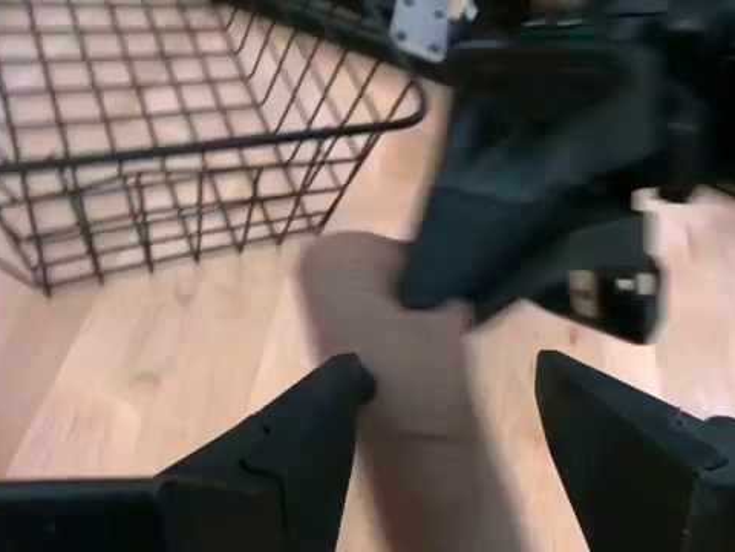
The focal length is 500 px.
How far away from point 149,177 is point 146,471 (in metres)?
0.176

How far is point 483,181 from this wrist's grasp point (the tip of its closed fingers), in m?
0.051

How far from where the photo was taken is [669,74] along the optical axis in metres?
0.134

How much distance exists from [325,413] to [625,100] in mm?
103

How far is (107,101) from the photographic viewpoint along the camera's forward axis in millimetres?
341

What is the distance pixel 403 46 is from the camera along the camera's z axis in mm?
421

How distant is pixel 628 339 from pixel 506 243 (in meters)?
0.101

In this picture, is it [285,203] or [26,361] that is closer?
[26,361]

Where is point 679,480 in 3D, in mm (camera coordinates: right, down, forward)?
(38, 25, 57)

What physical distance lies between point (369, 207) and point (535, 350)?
0.500 feet

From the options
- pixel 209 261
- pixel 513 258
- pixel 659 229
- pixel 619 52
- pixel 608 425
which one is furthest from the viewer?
pixel 659 229

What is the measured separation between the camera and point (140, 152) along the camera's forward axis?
18.6 cm

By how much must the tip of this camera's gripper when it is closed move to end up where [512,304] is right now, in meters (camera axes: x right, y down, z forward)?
(0.023, -0.012, 0.029)

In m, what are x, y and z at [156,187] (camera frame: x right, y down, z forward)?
(-0.131, -0.055, 0.318)

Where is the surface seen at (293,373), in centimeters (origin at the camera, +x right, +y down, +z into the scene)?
(-4.2, 5.5, 28.5)

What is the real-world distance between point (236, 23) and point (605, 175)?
358 mm

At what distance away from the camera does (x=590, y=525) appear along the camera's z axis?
80 millimetres

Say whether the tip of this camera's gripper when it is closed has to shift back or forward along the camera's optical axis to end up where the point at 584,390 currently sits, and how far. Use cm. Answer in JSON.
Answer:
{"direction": "back", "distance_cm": 2.8}

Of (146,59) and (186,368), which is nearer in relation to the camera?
(186,368)

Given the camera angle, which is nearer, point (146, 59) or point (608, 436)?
point (608, 436)

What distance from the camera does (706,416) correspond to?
34.4 centimetres

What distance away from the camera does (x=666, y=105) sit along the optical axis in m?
0.138

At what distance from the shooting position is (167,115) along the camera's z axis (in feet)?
1.140

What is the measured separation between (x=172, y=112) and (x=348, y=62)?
15.4cm

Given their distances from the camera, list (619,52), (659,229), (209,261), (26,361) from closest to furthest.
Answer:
(619,52)
(26,361)
(209,261)
(659,229)

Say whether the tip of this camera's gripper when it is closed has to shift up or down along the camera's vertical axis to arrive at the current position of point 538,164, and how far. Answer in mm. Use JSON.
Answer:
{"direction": "up", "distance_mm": 49}

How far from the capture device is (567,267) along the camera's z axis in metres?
0.146
